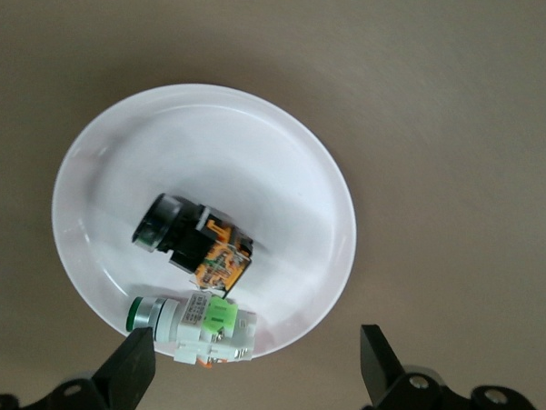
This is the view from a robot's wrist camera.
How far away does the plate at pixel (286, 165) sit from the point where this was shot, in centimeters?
21.4 cm
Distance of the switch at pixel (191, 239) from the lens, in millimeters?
200 mm
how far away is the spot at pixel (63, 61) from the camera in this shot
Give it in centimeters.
20.0 cm
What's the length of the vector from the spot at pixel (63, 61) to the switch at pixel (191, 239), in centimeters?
12.4 cm
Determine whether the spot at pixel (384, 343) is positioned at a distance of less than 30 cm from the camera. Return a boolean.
True
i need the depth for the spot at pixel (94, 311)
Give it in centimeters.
23.3 cm
